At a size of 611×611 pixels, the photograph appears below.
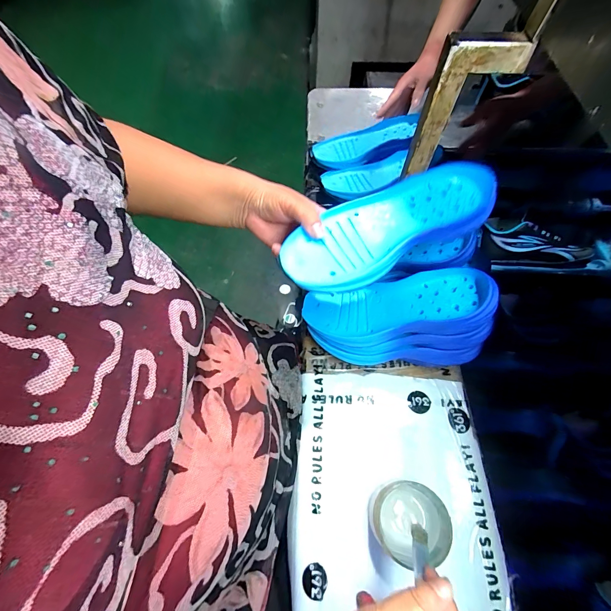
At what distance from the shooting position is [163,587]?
231mm

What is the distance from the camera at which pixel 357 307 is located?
0.443m

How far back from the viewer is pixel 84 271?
0.167m

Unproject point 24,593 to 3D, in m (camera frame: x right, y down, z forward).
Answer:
(-0.124, 0.127, 0.137)

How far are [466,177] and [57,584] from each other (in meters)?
0.446

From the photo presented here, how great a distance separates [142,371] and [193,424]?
9.2 centimetres

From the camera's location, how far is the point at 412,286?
411mm

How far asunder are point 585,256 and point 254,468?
72.9cm

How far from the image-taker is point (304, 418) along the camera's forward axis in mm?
443

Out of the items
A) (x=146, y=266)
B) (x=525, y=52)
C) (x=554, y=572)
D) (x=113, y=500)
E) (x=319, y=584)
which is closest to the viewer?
(x=113, y=500)

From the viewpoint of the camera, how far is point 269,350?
0.477 m

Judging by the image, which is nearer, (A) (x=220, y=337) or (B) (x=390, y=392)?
(A) (x=220, y=337)

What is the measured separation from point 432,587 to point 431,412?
0.241 metres

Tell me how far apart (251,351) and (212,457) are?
0.390 feet

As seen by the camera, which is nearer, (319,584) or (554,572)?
(319,584)

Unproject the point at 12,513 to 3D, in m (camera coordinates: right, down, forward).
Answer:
(-0.131, 0.093, 0.139)

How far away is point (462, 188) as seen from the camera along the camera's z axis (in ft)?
1.135

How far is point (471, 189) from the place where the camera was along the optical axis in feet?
1.120

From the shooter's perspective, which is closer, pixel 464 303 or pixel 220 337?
pixel 220 337

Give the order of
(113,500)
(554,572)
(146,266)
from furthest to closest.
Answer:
(554,572)
(146,266)
(113,500)

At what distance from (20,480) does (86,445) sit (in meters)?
0.026

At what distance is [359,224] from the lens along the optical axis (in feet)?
1.133

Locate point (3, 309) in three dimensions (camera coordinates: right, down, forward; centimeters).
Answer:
(-14.1, 0.2, 14.5)
